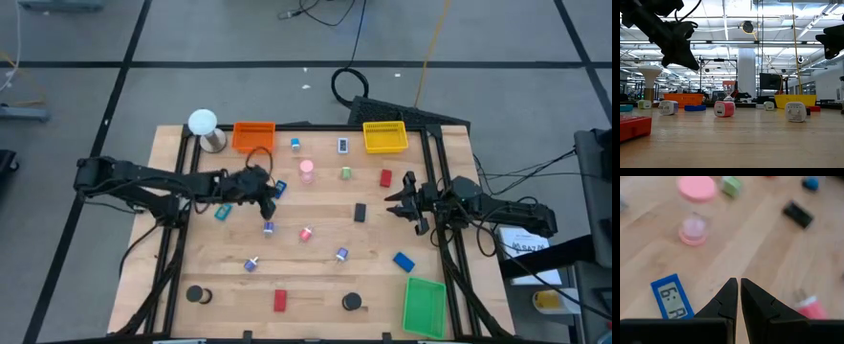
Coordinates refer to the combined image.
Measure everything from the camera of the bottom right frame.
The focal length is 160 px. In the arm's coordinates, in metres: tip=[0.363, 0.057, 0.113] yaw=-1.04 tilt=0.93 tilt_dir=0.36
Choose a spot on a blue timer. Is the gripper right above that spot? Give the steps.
Blue timer: at (672, 296)
Going straight down, the gripper lands at: (710, 319)
Offset right in the image ≈ -0.050 m
Offset up in the image ≈ 0.023 m
Image right, in the arm's axes = (cos(yaw), sin(yaw)) = (cos(-1.04), sin(-1.04)) = (0.506, -0.862)
Image up, in the arm's axes = (-sin(yaw), cos(yaw)) = (0.862, 0.506)
Move = offset right · image right + offset up · image up = -0.050 · (0.506, -0.862) + 0.023 · (0.862, 0.506) = (-0.005, 0.055) m
New position = tip + move = (0.363, 0.057) + (-0.005, 0.055) = (0.358, 0.112) m
Length of the move = √((-0.005)² + 0.055²) = 0.055 m
Lined up (within 0.02 m)? 0.055 ≥ 0.02, so no
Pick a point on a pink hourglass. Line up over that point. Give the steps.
Pink hourglass: at (694, 208)
Going straight down, the gripper lands at: (710, 319)
Offset right in the image ≈ -0.039 m
Offset up in the image ≈ 0.187 m
Image right, in the arm's axes = (cos(yaw), sin(yaw)) = (cos(-1.04), sin(-1.04)) = (0.506, -0.862)
Image up, in the arm's axes = (-sin(yaw), cos(yaw)) = (0.862, 0.506)
Move = offset right · image right + offset up · image up = -0.039 · (0.506, -0.862) + 0.187 · (0.862, 0.506) = (0.141, 0.128) m
New position = tip + move = (0.363, 0.057) + (0.141, 0.128) = (0.504, 0.185) m
Length of the move = √(0.141² + 0.128²) = 0.190 m
Lined up already (within 0.02 m)? 0.190 ≥ 0.02, so no
